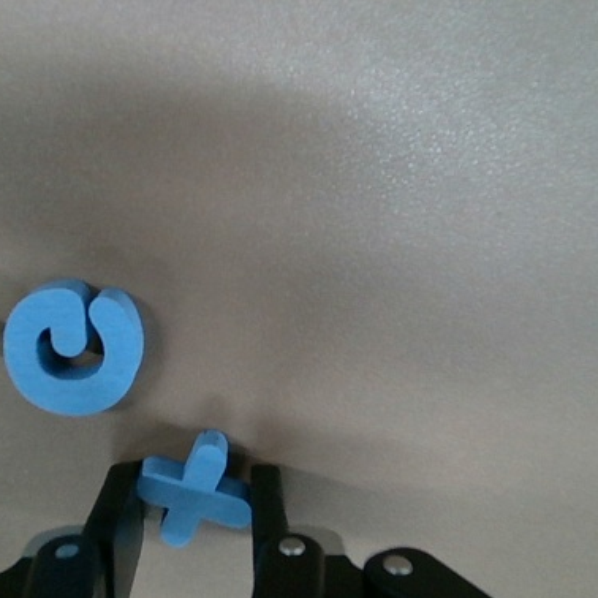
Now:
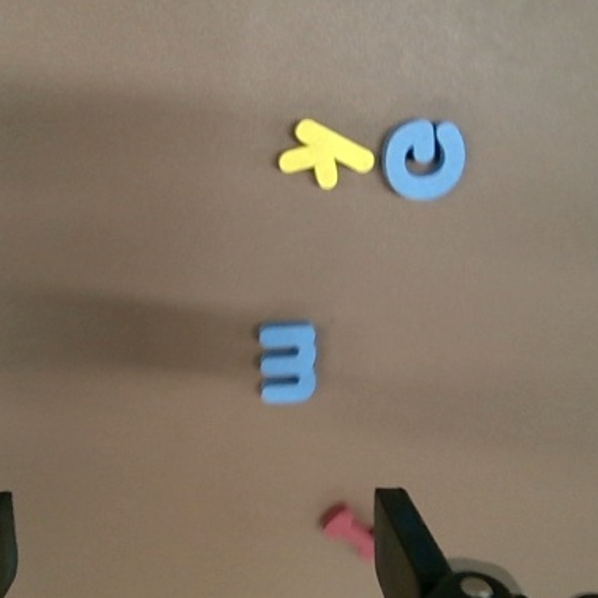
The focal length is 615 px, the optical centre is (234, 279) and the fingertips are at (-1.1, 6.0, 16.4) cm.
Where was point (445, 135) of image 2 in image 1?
[103, 316]
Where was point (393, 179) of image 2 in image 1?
[17, 378]
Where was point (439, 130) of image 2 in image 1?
[93, 307]
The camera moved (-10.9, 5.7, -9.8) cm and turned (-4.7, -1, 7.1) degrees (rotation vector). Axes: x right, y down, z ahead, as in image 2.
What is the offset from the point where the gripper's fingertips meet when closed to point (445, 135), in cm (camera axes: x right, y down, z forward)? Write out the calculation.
Same point in image 1: (103, 316)
Lens distortion: small
Without the rotation = (103, 316) rotated by (4.7, 1, -7.1) degrees = (117, 281)
Disparity in x = 117 - 445 = -328 px
Pixels from centre = 117 - 234 = -117 px
Depth = (focal length × move right - pixels from centre × move ahead) / disparity = (615 × (-10.9) - (-117) × (-9.8)) / (-328) = (-6703.5 - 1146.6) / (-328) = -7850.1 / (-328) = 23.9 cm
Right of the camera = (x - centre x) × depth / focal length = (445 - 234) × 23.9 / 615 = 8.2 cm
Down from the camera = (y - centre y) × depth / focal length = (135 - 279) × 23.9 / 615 = -5.6 cm
Offset = (right, down, depth) - fingertips = (8.2, -5.6, 23.9) - (-1.1, 6.0, 16.4) = (9.3, -11.6, 7.5) cm
Would closing now pinch that exact spot? no
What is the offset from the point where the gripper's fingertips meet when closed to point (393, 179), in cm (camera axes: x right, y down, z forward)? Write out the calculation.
Same point in image 1: (17, 378)
Lens distortion: small
Without the rotation = (17, 378) rotated by (4.7, 1, -7.1) degrees = (42, 351)
Disparity in x = 42 - 393 = -351 px
Pixels from centre = 42 - 234 = -192 px
Depth = (focal length × move right - pixels from centre × move ahead) / disparity = (615 × (-10.9) - (-192) × (-9.8)) / (-351) = (-6703.5 - 1881.6) / (-351) = -8585.1 / (-351) = 24.5 cm
Right of the camera = (x - centre x) × depth / focal length = (393 - 234) × 24.5 / 615 = 6.3 cm
Down from the camera = (y - centre y) × depth / focal length = (179 - 279) × 24.5 / 615 = -4.0 cm
Offset = (right, down, depth) - fingertips = (6.3, -4.0, 24.5) - (-1.1, 6.0, 16.4) = (7.4, -10.0, 8.1) cm
Would closing now pinch that exact spot? no
